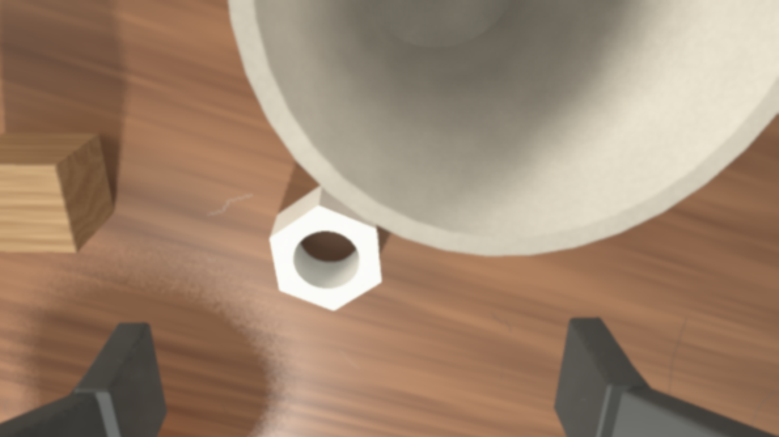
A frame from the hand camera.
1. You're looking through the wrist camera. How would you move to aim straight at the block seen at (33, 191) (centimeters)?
8.8 centimeters to the left and 2.8 centimeters up in the gripper's own frame.
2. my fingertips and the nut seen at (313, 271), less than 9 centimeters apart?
yes
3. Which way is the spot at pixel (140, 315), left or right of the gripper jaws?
Left, I think.
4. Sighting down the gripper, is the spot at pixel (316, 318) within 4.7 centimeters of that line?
yes
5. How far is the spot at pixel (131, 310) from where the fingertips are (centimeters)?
Approximately 11.1 centimeters.
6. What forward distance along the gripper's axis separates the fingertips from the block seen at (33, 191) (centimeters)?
4.0 centimeters or so.
